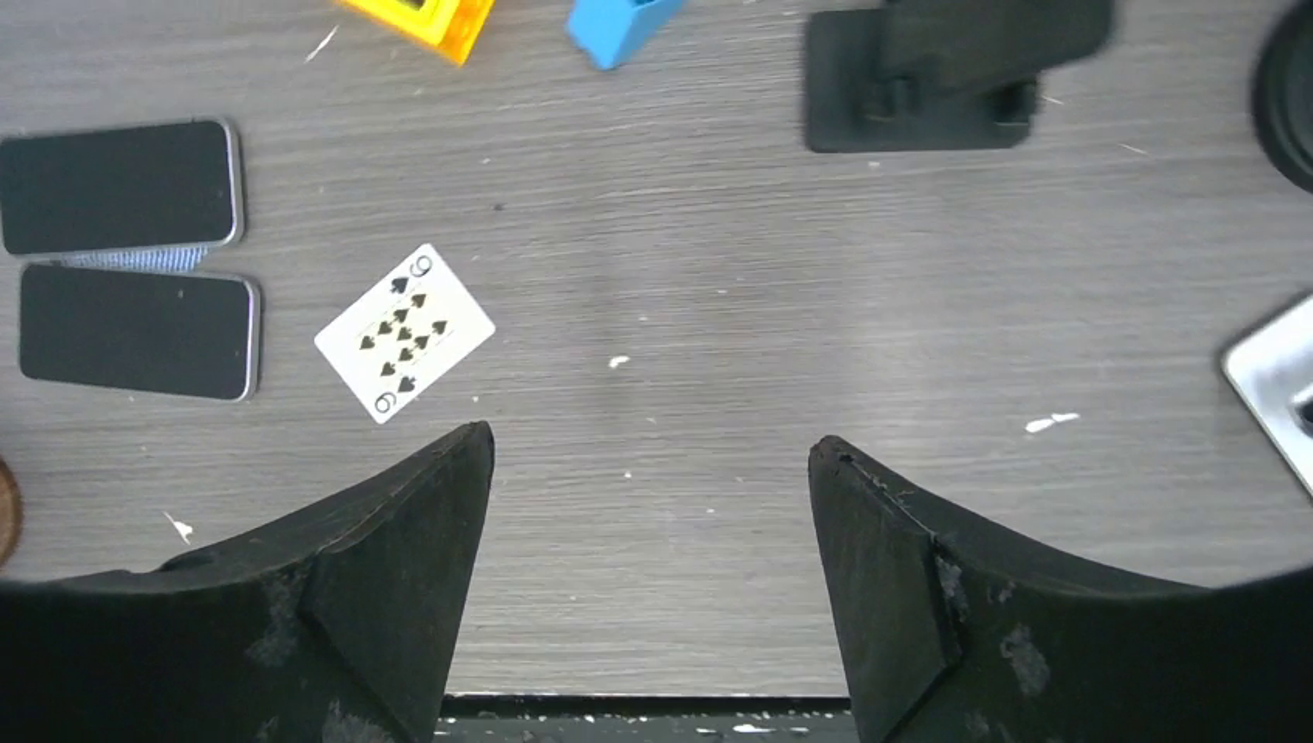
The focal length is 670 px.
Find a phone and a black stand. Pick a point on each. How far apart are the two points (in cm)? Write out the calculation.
Phone: at (121, 328), depth ~ 38.2 cm
Black stand: at (923, 65), depth ~ 28.1 cm
Difference in the image plane ~ 43.5 cm
Depth difference = 38.2 - 28.1 = 10.1 cm
Straight-line distance = sqrt(difference in the image plane**2 + depth difference**2) = sqrt(43.5**2 + 10.1**2) = 44.7 cm
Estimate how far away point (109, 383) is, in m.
0.386
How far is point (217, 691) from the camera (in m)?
0.061
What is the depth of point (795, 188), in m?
0.354
